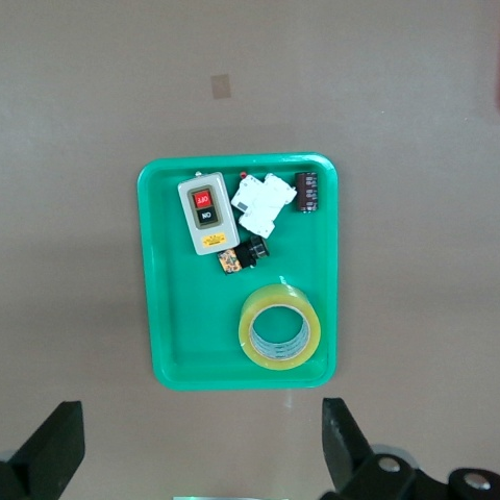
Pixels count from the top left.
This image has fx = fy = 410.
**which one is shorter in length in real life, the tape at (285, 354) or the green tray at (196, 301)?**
The tape.

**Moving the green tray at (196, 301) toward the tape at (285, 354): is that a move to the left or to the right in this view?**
Right.

